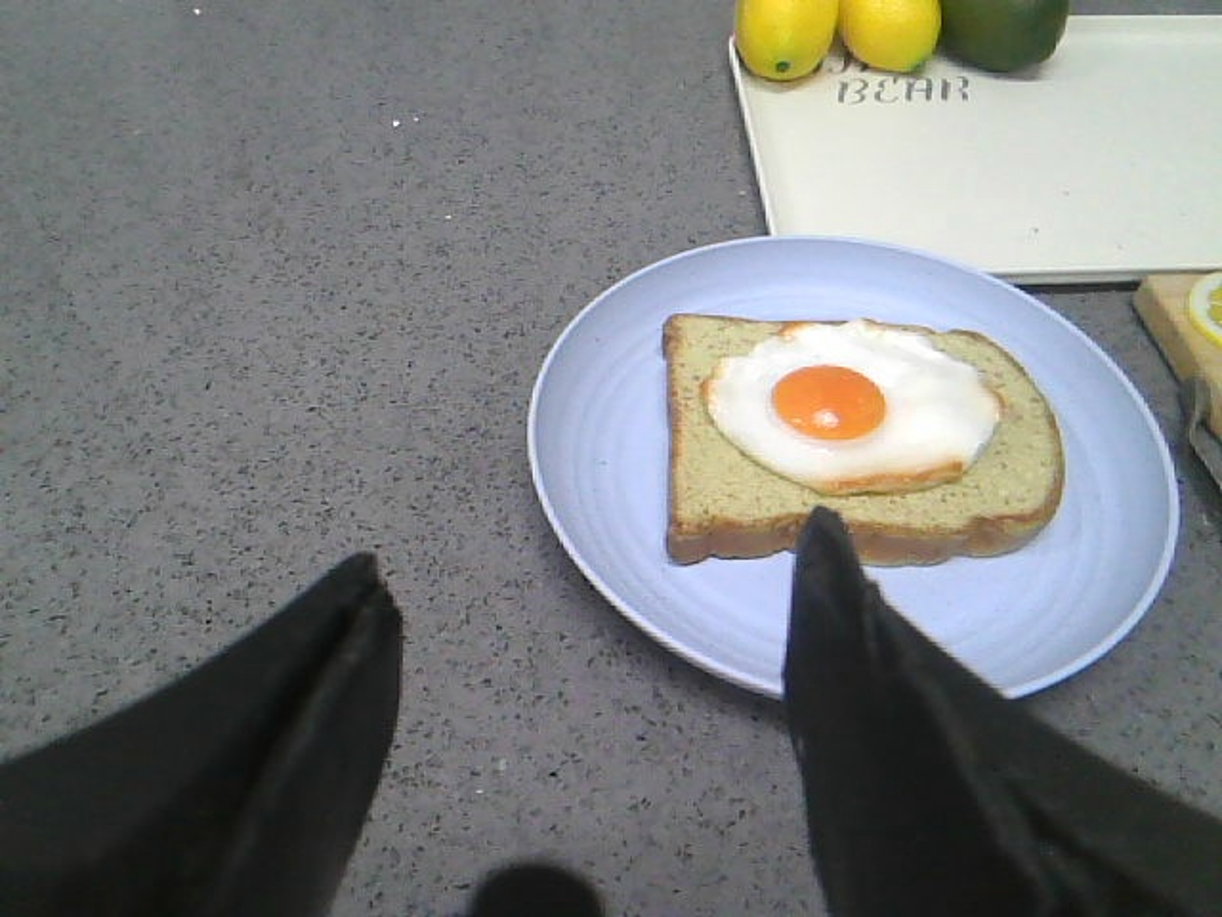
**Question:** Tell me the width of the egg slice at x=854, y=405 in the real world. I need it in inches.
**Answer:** 4.2 inches wide.

